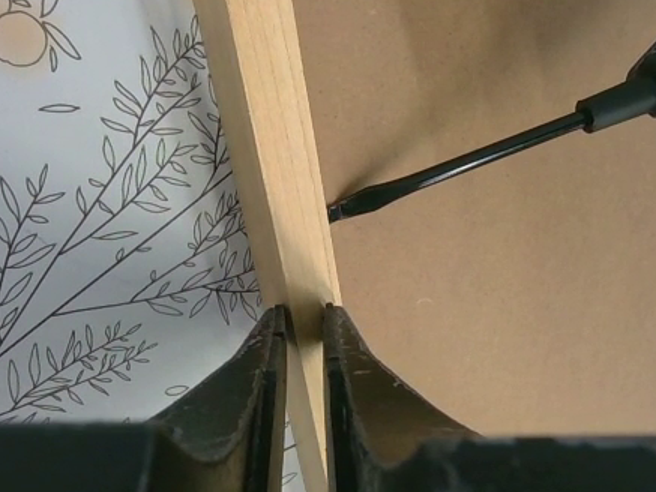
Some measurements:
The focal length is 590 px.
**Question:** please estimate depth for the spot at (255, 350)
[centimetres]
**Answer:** Roughly 11.1 cm from the viewpoint.

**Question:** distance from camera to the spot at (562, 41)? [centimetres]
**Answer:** Close to 19.0 cm.

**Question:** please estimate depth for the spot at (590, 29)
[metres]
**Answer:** Approximately 0.197 m.

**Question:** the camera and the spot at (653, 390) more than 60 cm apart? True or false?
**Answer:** False

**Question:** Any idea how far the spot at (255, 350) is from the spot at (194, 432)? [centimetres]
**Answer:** About 3.9 cm.

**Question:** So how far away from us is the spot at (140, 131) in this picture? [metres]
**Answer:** Estimated at 0.125 m.

